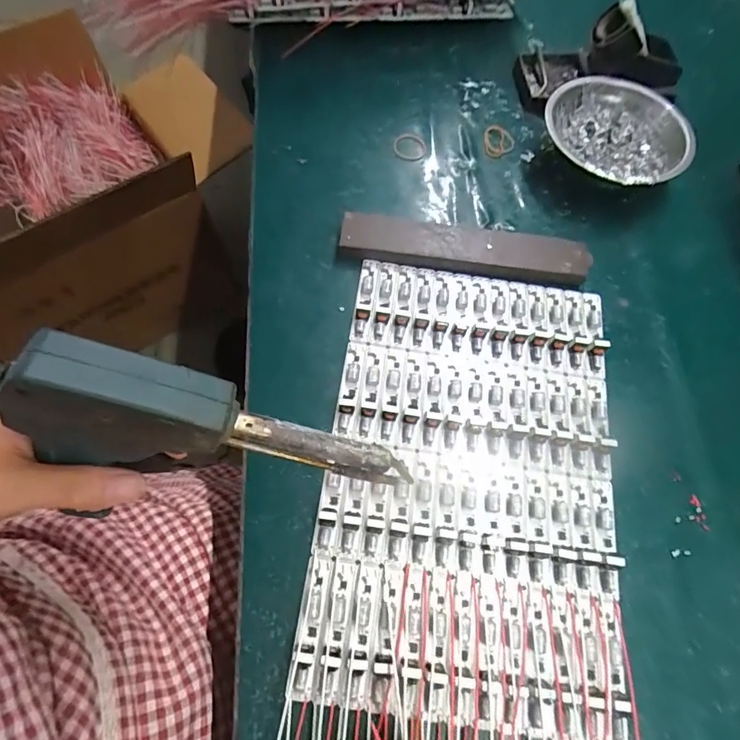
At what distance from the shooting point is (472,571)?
28.7 centimetres

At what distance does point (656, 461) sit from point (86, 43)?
3.650 ft

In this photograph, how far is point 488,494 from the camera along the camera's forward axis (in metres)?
0.303

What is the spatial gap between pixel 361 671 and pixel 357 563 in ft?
0.187

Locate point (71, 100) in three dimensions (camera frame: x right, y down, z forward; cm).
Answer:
(-58.6, -53.0, 89.7)

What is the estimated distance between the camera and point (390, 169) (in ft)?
1.389

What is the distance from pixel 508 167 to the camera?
1.388 ft

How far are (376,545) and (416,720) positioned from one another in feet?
0.307

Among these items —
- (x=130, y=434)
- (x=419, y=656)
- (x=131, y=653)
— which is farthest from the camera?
(x=131, y=653)

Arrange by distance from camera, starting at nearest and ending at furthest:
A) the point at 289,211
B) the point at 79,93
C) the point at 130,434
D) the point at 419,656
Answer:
the point at 130,434
the point at 419,656
the point at 289,211
the point at 79,93

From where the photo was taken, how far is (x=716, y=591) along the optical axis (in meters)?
0.288

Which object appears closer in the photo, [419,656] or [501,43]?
[419,656]

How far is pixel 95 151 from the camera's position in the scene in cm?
90.3

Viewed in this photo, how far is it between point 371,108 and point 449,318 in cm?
25.2

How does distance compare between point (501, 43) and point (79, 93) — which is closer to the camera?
point (501, 43)

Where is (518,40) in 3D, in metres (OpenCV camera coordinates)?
(0.158, -0.349, 0.484)

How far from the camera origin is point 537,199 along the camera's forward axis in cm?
41.1

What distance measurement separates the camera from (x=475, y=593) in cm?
28.2

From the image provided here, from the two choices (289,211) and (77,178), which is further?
(77,178)

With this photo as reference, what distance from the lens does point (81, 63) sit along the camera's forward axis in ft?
2.829

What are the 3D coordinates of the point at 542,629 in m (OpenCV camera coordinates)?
(0.104, 0.156, 0.275)

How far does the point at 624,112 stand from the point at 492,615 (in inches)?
17.53

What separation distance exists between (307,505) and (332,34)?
1.534 ft
